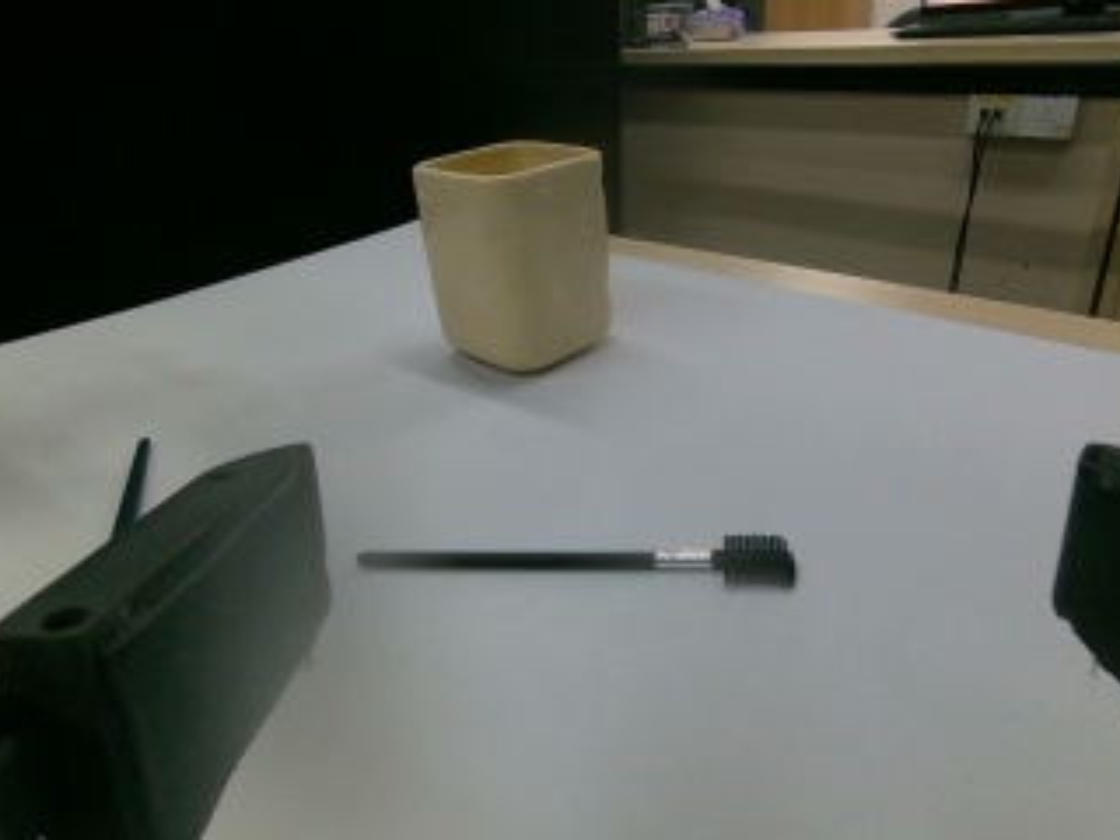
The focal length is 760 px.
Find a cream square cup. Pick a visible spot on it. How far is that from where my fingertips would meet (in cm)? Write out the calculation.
Where the fingertips would meet: pixel (682, 462), depth ≈ 11.2 cm
Cream square cup: pixel (516, 253), depth ≈ 38.7 cm
Forward = object depth − fingertip depth = 38.7 − 11.2 = 27.5 cm
Right of the fingertips ≈ -6.3 cm
Down from the fingertips ≈ -9.0 cm
Straight-line distance = √(forward² + right² + down²) = √(27.5² + (-6.3)² + (-9.0)²) = 29.6 cm
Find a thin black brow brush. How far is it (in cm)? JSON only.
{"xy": [582, 561], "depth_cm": 28.1}
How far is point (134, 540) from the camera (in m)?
0.066
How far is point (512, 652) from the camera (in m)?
0.246
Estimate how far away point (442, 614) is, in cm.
26.5
